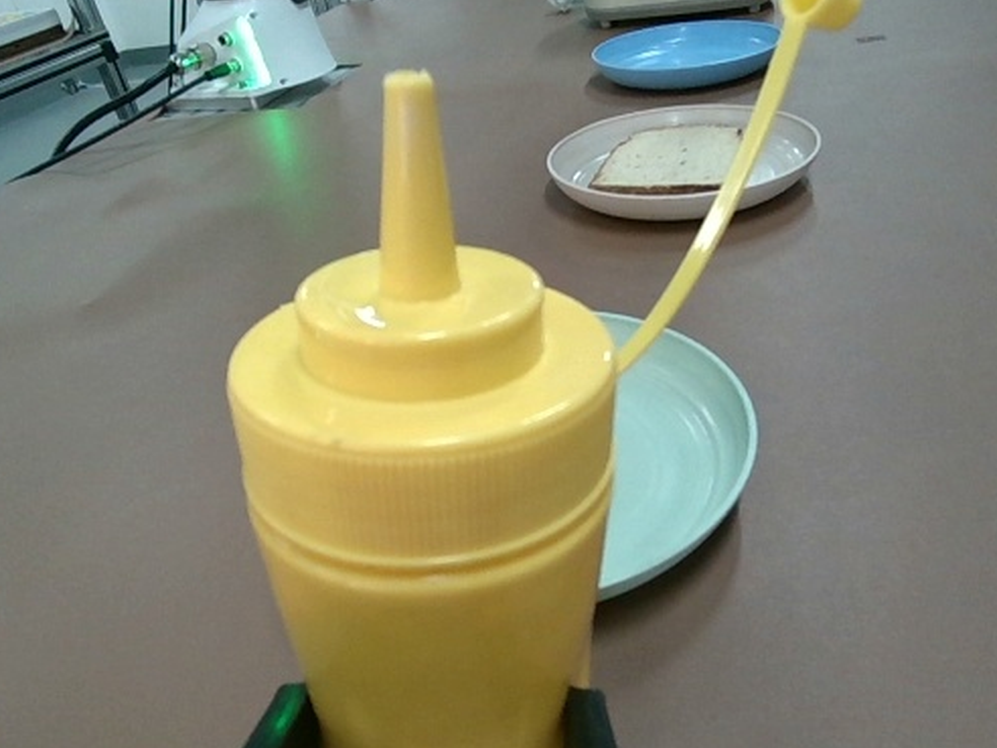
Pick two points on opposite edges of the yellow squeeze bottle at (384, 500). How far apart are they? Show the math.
Physical size ≈ 5.1 cm
Edges: (248, 500), (608, 500)
Size in the image = 608 - 248 = 360 px
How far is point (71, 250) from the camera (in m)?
0.66
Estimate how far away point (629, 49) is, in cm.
87.6
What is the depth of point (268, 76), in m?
0.98
